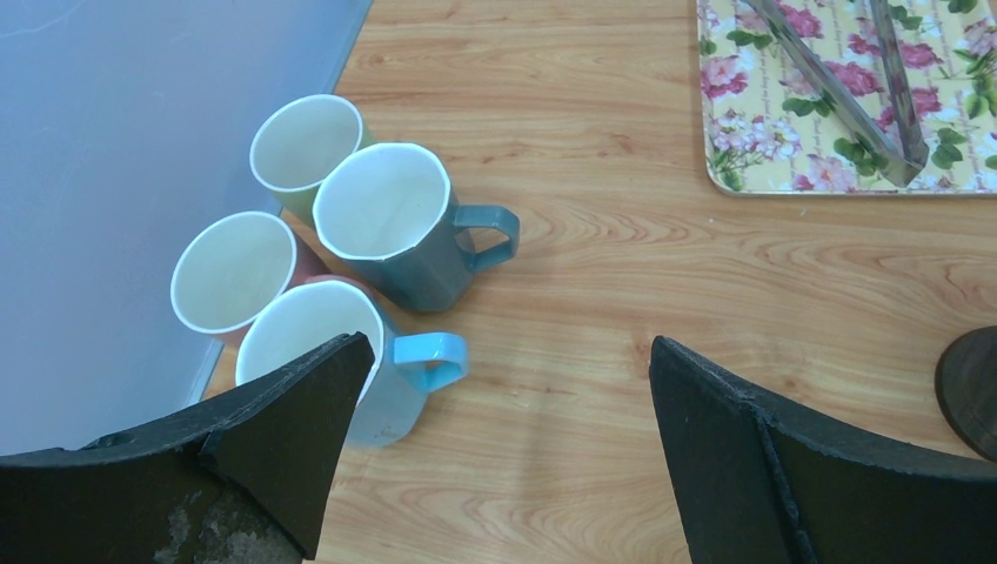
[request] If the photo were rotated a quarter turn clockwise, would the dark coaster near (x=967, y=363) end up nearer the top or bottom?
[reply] Bottom
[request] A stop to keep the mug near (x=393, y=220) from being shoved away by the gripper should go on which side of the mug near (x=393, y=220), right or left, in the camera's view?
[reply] Left
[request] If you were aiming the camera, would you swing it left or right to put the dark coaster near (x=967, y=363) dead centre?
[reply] Right
